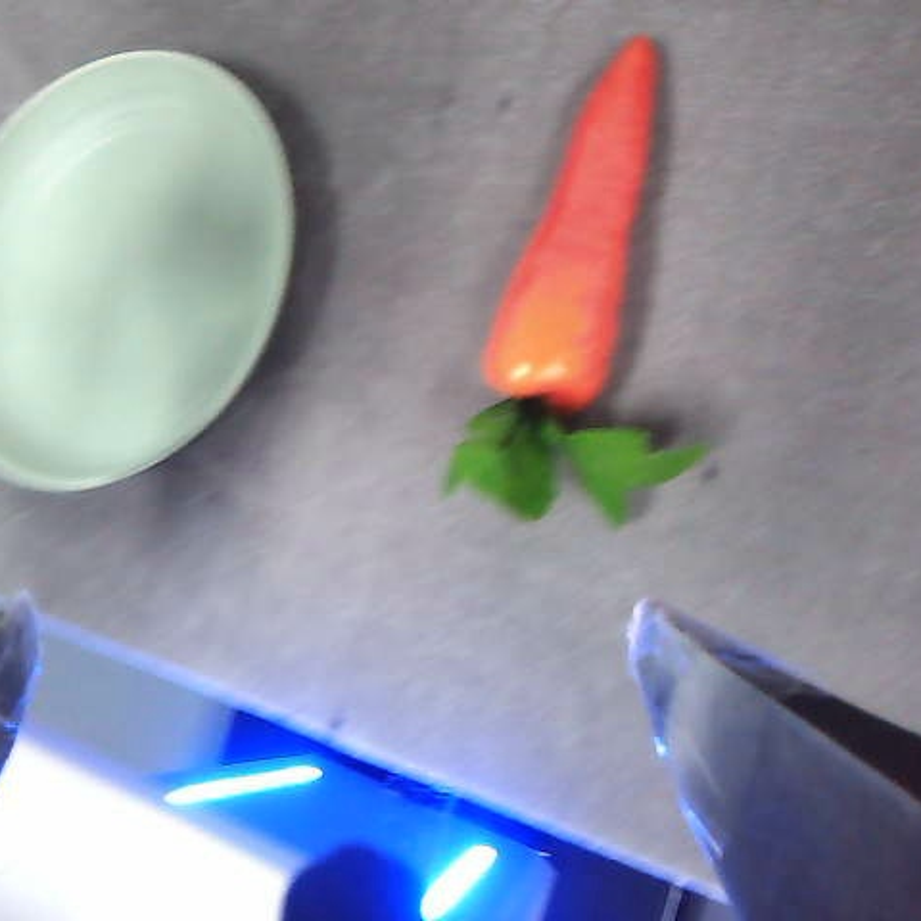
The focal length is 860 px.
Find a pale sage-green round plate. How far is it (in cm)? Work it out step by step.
Location: (106, 283)
Endpoints: (36, 487), (180, 54)
Size in the image = sqrt((180 - 36)^2 + (487 - 54)^2) = 456 px
Real size: about 20.3 cm
Depth = focal length * real size / size in the image = 860 * 20.3 / 456 = 38.3 cm
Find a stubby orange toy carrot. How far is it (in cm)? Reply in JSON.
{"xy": [553, 336], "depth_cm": 28.5}
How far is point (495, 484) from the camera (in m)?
0.28
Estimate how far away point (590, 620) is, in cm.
30.1
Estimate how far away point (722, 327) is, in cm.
29.7
